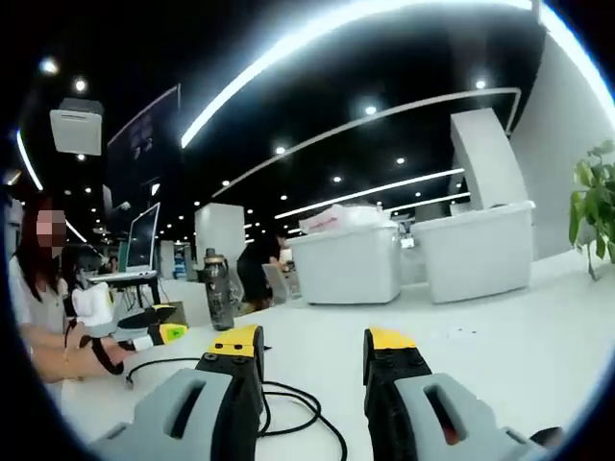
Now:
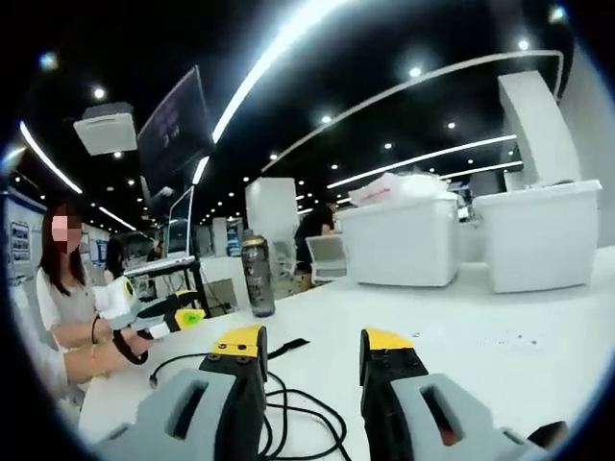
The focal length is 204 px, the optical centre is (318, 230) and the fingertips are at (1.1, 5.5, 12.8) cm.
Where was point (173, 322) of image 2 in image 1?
[157, 335]
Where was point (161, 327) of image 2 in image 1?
[145, 340]
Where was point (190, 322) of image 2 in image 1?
[174, 336]
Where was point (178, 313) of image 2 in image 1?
[162, 327]
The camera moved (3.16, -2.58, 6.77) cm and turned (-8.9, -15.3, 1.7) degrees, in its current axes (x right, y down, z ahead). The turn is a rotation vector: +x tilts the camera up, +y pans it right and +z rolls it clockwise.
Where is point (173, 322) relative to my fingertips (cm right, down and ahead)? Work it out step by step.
Same point in image 1: (157, 335)
Lens distortion: too large to triangulate
Depth by eye ~ 21.7 cm
Right of the camera ~ -21.1 cm
Down from the camera ~ 13.3 cm
From the fingertips = (right, down, depth) - fingertips = (-21.1, 13.3, 21.7) - (1.1, 5.5, 12.8) = (-22.2, 7.8, 8.9) cm
Would the fingertips close on that exact spot? no
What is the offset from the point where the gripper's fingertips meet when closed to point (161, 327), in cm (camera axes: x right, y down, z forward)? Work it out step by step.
Same point in image 1: (145, 340)
Lens distortion: too large to triangulate
Depth by eye ~ 20.6 cm
Right of the camera ~ -23.0 cm
Down from the camera ~ 14.3 cm
From the fingertips = (right, down, depth) - fingertips = (-23.0, 14.3, 20.6) - (1.1, 5.5, 12.8) = (-24.1, 8.8, 7.8) cm
Would the fingertips close on that exact spot? no
